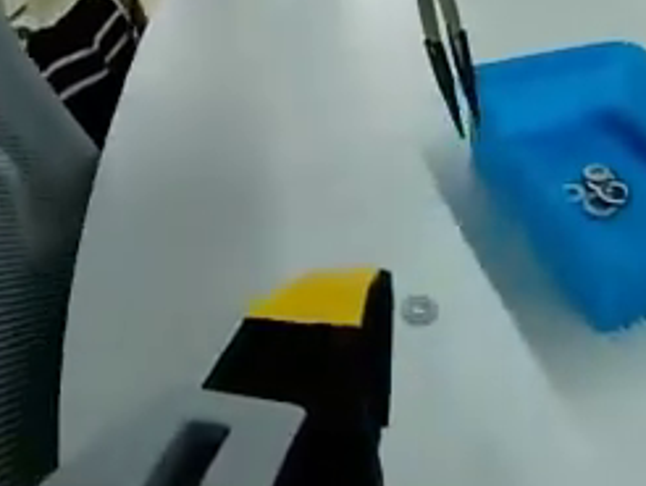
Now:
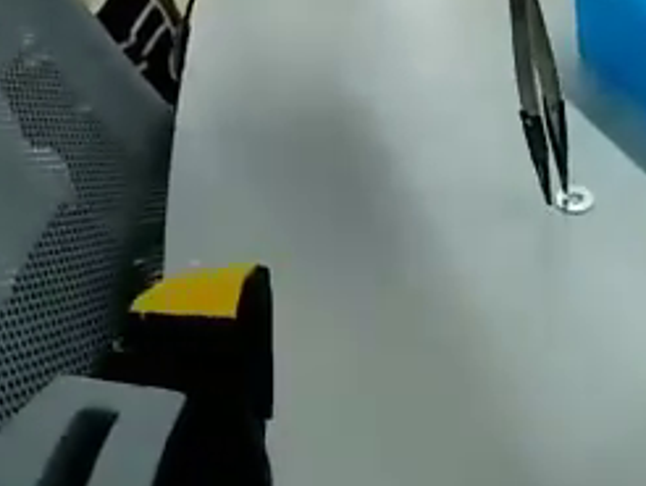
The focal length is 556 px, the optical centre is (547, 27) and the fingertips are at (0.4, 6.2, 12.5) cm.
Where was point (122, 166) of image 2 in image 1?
[43, 203]
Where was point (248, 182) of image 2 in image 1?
[154, 234]
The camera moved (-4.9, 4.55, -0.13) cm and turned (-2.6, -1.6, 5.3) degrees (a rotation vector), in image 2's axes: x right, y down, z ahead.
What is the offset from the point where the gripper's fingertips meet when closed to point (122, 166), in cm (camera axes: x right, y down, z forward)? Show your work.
Match in image 1: (43, 203)
Lens distortion: too large to triangulate
Depth ≈ 23.7 cm
Right of the camera ≈ -23.8 cm
Down from the camera ≈ 7.8 cm
Offset = (right, down, depth) - fingertips = (-23.8, 7.8, 23.7) - (0.4, 6.2, 12.5) = (-24.2, 1.6, 11.2) cm
Is that point where the fingertips would close? no
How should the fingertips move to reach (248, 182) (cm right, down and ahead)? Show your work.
Match in image 1: (154, 234)
Lens distortion: too large to triangulate
Depth ≈ 22.9 cm
Right of the camera ≈ -14.2 cm
Down from the camera ≈ 7.4 cm
Offset = (right, down, depth) - fingertips = (-14.2, 7.4, 22.9) - (0.4, 6.2, 12.5) = (-14.6, 1.2, 10.4) cm
Is that point where the fingertips would close? no
